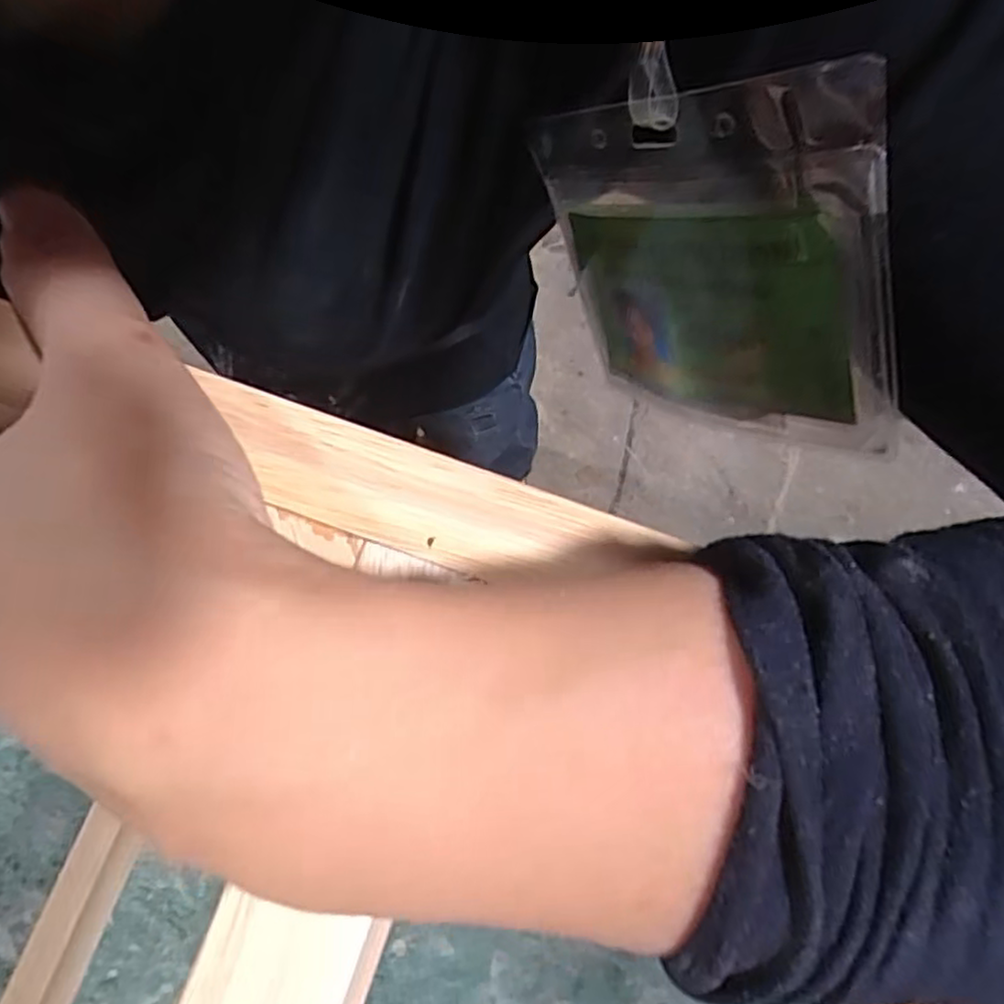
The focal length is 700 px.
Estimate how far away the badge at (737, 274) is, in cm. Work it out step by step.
Endpoints: (858, 55), (858, 451)
Actual span: about 9.8 cm
Apparent span = 451 - 55 = 396 px
Distance = focal length * actual span / apparent span = 700 * 9.8 / 396 = 17.3 cm
